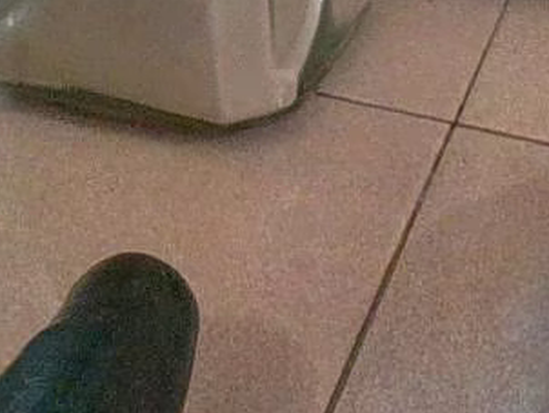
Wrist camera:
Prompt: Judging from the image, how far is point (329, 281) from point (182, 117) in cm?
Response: 8 cm.

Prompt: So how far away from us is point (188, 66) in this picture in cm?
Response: 22 cm.

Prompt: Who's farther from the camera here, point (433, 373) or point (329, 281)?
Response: Point (329, 281).

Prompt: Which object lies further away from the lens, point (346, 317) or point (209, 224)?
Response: Point (209, 224).

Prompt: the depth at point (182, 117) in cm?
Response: 24 cm.

